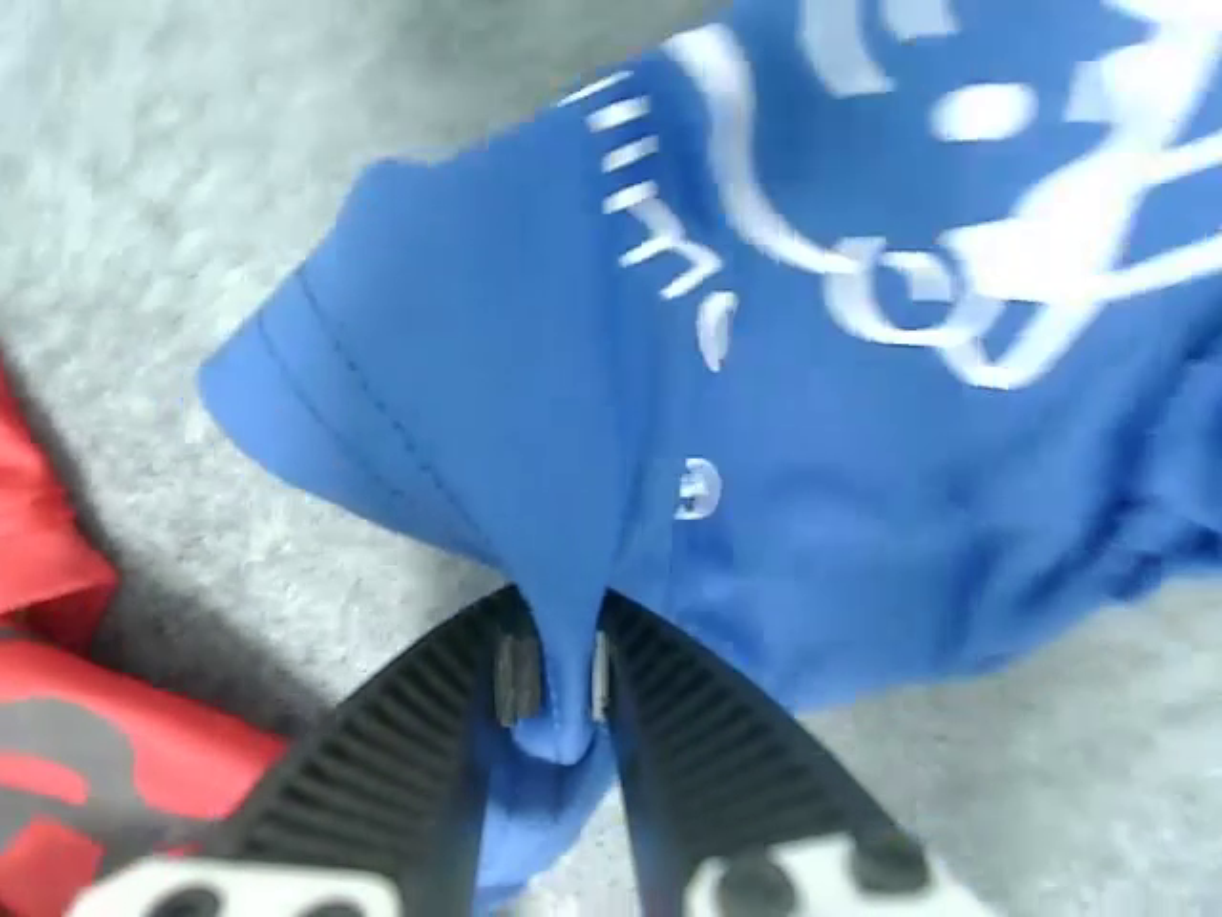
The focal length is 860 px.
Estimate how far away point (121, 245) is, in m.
0.16
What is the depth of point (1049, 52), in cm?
14.3
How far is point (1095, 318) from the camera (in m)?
0.16
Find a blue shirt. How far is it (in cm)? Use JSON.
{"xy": [802, 383], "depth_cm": 16.6}
